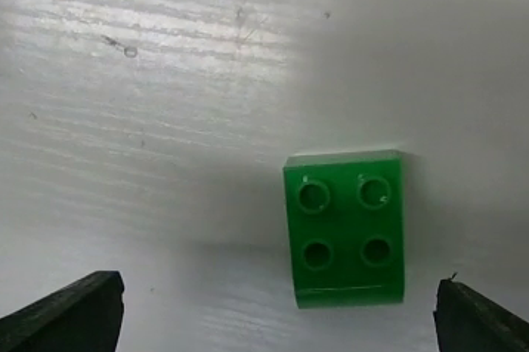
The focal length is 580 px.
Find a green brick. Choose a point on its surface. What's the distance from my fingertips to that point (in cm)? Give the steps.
Where the fingertips would meet: at (274, 290), depth: about 14.9 cm
Green brick: at (343, 197), depth: about 15.6 cm
Forward = object depth - fingertip depth = 15.6 - 14.9 = 0.7 cm
Right of the fingertips: about 1.8 cm
Down from the fingertips: about -2.4 cm
Distance = sqrt(forward^2 + right^2 + down^2) = sqrt(0.7^2 + 1.8^2 + (-2.4)^2) = 3.1 cm
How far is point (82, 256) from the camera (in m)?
0.186
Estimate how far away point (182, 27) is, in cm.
16.6
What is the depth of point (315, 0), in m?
0.162
